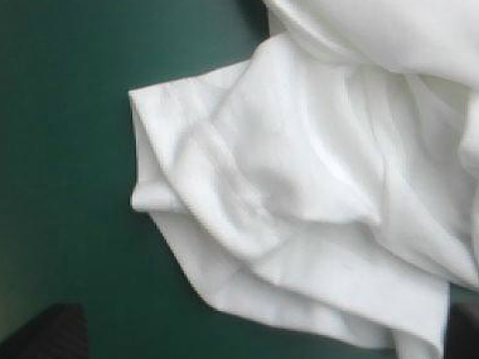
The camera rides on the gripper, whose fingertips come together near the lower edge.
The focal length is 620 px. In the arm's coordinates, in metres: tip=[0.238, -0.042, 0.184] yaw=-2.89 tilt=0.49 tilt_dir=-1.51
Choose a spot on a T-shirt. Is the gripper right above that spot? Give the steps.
T-shirt: pixel (295, 227)
Spot straight below the gripper: (237, 302)
Gap right in the picture ~ 0.023 m
Gap up in the picture ~ 0.028 m
Picture right, in the arm's axes = (cos(yaw), sin(yaw)) = (cos(-2.89), sin(-2.89)) = (-0.969, -0.249)
Picture up, in the arm's axes = (-sin(yaw), cos(yaw)) = (0.249, -0.969)
Move = gap right * picture right + gap up * picture up = 0.023 * (-0.969, -0.249) + 0.028 * (0.249, -0.969) = (-0.015, -0.033) m
Target = tip + move = (0.238, -0.042) + (-0.015, -0.033) = (0.223, -0.075) m
Distance to move = sqrt((-0.015)**2 + (-0.033)**2) = 0.036 m
Lined up (within 0.02 m)? 0.036 >= 0.02, so no
